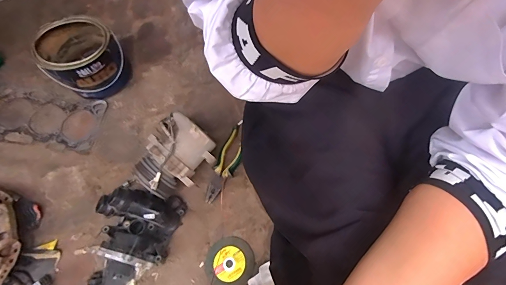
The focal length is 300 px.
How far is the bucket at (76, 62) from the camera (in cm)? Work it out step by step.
Endpoints: (36, 63), (130, 64)
Physical size ≈ 22.9 cm
Size in the image = √((130 − 36)² + (64 − 63)²) = 94 px
Distance = focal length × physical size / size in the image = 300 × 22.9 / 94 = 73.1 cm
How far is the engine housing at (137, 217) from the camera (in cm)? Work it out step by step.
Endpoints: (97, 202), (178, 228)
Physical size ≈ 17.4 cm
Size in the image = √((178 − 97)² + (228 − 202)²) = 85 px
Distance = focal length × physical size / size in the image = 300 × 17.4 / 85 = 61.4 cm
